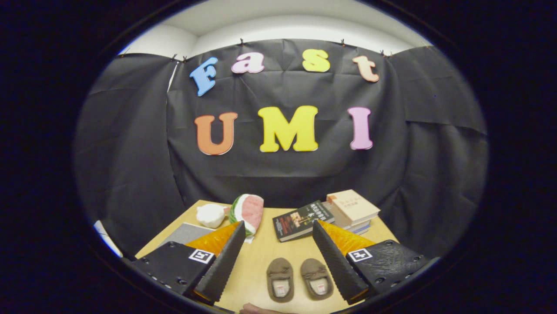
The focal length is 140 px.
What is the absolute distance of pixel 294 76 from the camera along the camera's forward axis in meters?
0.766

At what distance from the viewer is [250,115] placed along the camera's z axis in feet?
2.727

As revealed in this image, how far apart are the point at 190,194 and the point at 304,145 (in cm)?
99.8

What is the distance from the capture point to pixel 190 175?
926 millimetres

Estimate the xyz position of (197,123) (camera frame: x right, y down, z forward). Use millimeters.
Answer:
(-615, -295, 846)

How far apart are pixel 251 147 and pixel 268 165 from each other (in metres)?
0.164

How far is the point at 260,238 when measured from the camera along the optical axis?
1.734 feet

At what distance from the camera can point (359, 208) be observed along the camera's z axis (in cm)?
51.4

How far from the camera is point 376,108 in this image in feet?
2.389

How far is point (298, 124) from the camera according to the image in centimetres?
82.2

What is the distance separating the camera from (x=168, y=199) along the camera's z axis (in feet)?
2.644

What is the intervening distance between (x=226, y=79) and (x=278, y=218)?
3.513 feet

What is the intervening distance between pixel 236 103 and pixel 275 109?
27.2cm

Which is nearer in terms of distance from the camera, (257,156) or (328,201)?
(328,201)

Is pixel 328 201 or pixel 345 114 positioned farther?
pixel 345 114

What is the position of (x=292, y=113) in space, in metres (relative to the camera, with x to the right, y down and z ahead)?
(0.059, -0.323, 0.814)

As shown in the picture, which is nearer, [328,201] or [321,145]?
[328,201]

